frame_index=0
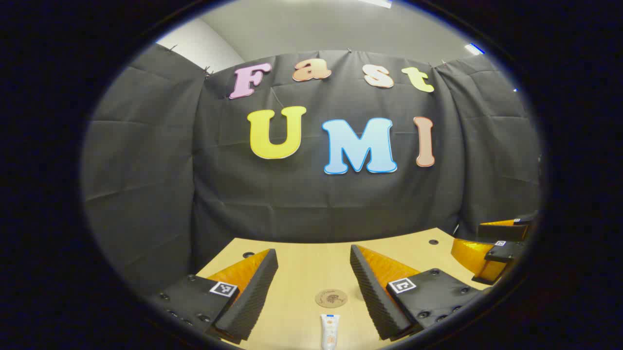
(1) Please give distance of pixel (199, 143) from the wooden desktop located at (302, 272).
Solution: The distance from pixel (199, 143) to the wooden desktop located at (302, 272) is 94 cm.
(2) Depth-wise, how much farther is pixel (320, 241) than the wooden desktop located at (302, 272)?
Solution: Compared with the wooden desktop located at (302, 272), pixel (320, 241) is farther from the lens by 27 cm.
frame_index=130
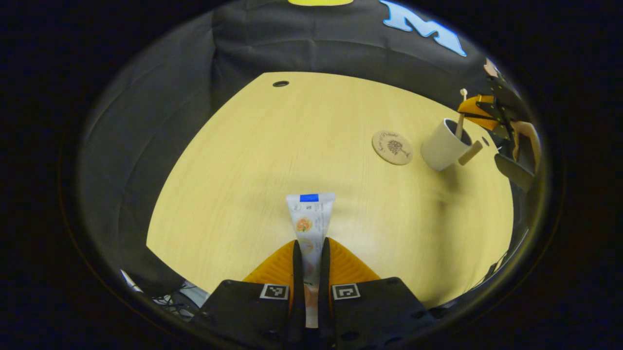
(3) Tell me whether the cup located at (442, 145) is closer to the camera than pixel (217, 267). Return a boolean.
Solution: false
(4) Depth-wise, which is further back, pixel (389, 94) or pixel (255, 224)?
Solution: Ranking pixel (389, 94) and pixel (255, 224) by depth, the farther comes out as pixel (389, 94).
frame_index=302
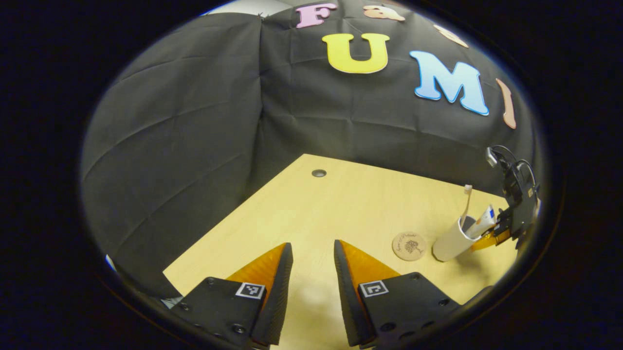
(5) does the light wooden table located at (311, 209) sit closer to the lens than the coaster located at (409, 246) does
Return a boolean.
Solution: false
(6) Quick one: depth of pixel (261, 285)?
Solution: Relative to the camera, pixel (261, 285) sits at a depth of 6 cm.
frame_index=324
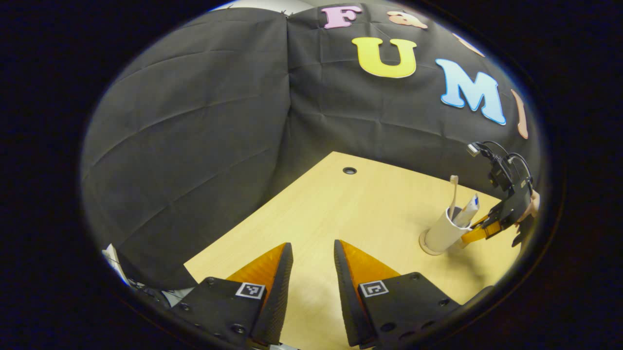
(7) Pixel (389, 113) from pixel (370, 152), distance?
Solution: In the real scene, pixel (389, 113) and pixel (370, 152) are separated by 27 cm, point to point.
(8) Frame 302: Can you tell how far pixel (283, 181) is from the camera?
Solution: Pixel (283, 181) is at a depth of 63 cm.
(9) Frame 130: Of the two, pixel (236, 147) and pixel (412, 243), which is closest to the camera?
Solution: Pixel (236, 147) and pixel (412, 243) differ in depth, and the closer of them is pixel (412, 243).
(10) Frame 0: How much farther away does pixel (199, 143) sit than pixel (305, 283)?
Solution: Behind pixel (305, 283), at a greater camera distance, sits pixel (199, 143), by 34 cm.
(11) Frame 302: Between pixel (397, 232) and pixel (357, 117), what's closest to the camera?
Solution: Between pixel (397, 232) and pixel (357, 117), the lens is nearest to pixel (397, 232).
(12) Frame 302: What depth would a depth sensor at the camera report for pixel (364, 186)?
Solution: From the lens, pixel (364, 186) is about 59 cm away.
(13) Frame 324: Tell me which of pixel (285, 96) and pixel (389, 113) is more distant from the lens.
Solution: Checking pixel (285, 96) against pixel (389, 113), the farther from the camera turns out to be pixel (285, 96).
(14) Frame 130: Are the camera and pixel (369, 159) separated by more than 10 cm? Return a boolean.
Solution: true
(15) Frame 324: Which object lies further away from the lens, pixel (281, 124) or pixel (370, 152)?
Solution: Between pixel (281, 124) and pixel (370, 152), the object deeper in the scene is pixel (281, 124).
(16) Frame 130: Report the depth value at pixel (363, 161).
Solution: The range from the camera to pixel (363, 161) is 32 cm.
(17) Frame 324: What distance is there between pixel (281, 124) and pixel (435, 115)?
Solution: The distance separating pixel (281, 124) and pixel (435, 115) is roughly 93 cm.
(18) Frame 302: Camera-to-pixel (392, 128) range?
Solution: The distance from the camera to pixel (392, 128) comes out to 63 cm.
